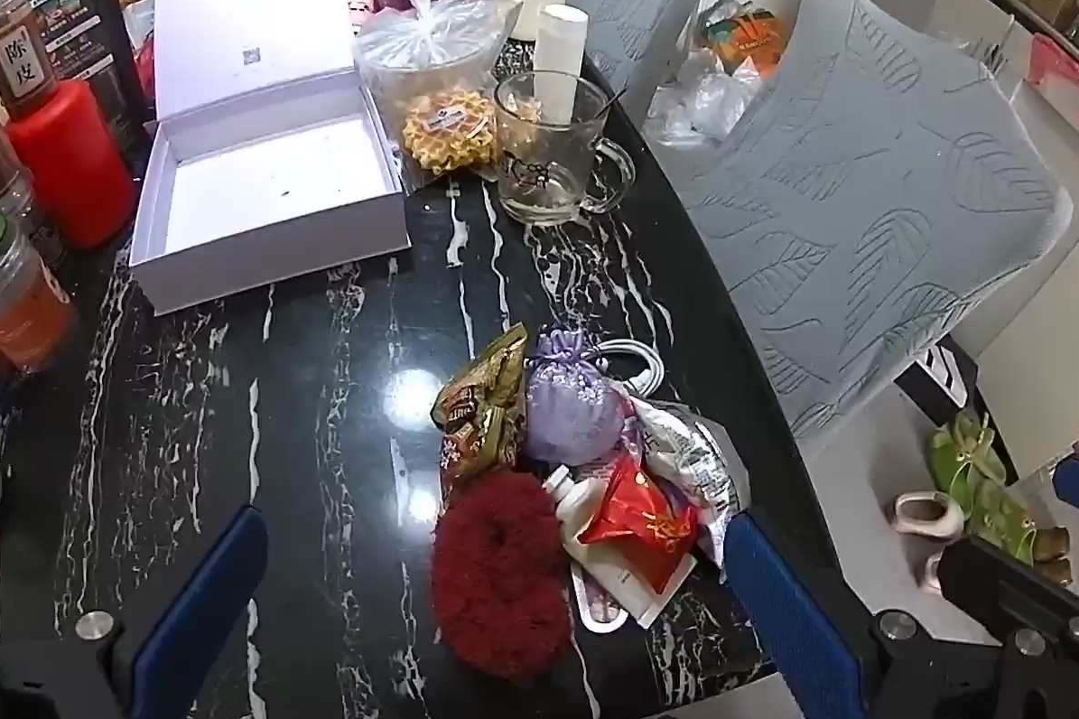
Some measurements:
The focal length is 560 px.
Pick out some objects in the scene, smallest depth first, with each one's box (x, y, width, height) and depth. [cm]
dark red fluffy object: [432, 469, 140, 212], 25.1 cm
red snack packet: [579, 453, 119, 140], 26.3 cm
gold snack packet: [432, 323, 95, 176], 29.0 cm
clear glass pitcher: [495, 71, 141, 155], 37.7 cm
red canister: [6, 79, 129, 169], 38.9 cm

